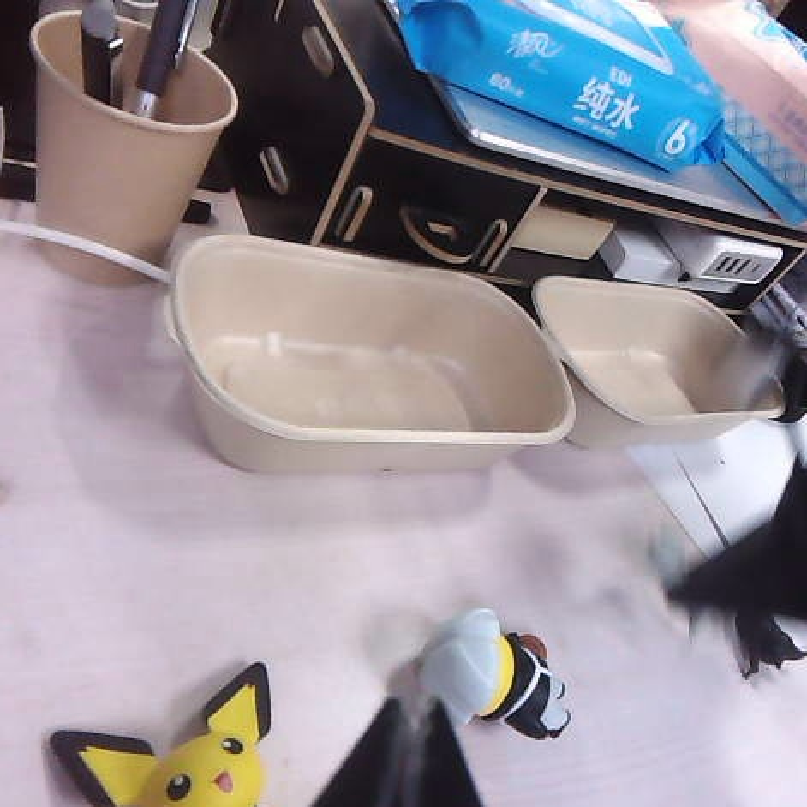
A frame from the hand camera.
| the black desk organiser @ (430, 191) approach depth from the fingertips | 307 millimeters |
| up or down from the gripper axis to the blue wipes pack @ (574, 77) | up |
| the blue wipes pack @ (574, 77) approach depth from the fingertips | 352 millimeters |
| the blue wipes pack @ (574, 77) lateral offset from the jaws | 45 millimeters to the right |
